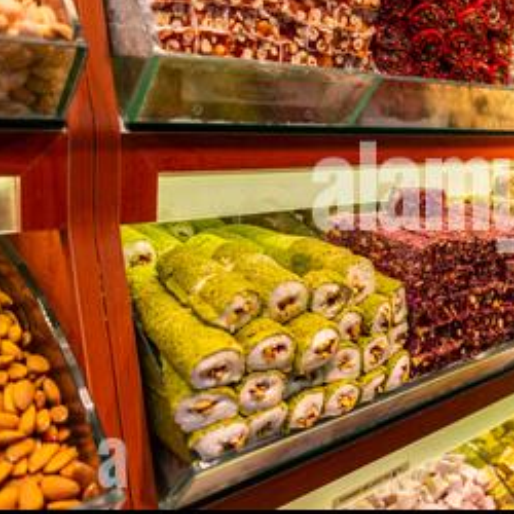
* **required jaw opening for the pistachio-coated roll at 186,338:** 5.4 cm.
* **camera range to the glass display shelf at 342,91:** 136.2 cm.
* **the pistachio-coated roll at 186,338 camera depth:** 122.1 cm.
